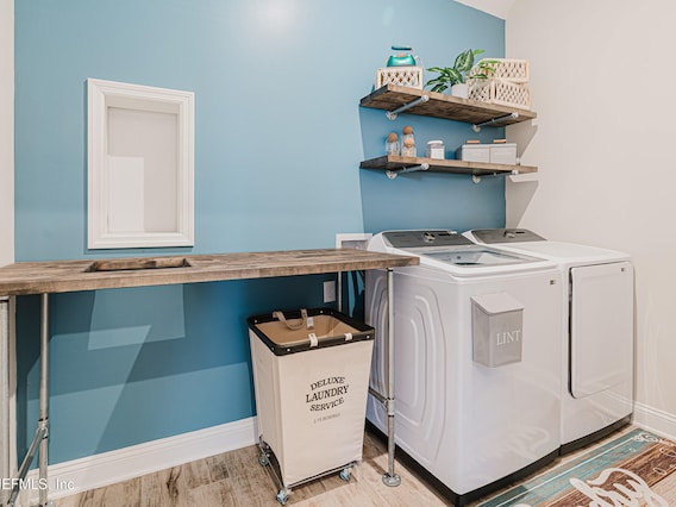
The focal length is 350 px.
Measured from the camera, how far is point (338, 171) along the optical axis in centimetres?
206

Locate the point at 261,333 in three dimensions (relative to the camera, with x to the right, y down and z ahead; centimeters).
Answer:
(-35, 36, 156)

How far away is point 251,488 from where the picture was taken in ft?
5.02

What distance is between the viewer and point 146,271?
109 centimetres

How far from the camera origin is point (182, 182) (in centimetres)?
164

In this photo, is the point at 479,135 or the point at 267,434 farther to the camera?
the point at 479,135

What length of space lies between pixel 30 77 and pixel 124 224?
26.5 inches

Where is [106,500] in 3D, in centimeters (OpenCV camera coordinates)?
(-98, 105, 144)

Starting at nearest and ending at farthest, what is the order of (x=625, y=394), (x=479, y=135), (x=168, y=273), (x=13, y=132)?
(x=168, y=273) < (x=13, y=132) < (x=625, y=394) < (x=479, y=135)

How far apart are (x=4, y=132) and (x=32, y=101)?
0.64 ft

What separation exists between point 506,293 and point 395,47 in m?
1.65

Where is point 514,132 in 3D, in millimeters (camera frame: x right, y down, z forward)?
(1345, -924, 2720)

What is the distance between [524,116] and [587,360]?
1.60 meters

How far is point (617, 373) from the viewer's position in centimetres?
195

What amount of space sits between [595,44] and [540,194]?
37.1 inches

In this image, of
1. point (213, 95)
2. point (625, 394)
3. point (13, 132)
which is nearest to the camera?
point (13, 132)

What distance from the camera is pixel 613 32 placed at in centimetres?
213

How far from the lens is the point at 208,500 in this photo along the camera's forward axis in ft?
4.77

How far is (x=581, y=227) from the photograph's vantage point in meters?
2.32

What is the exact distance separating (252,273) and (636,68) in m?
2.43

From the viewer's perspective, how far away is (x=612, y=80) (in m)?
2.15

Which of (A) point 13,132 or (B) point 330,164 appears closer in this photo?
(A) point 13,132

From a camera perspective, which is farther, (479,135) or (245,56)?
(479,135)
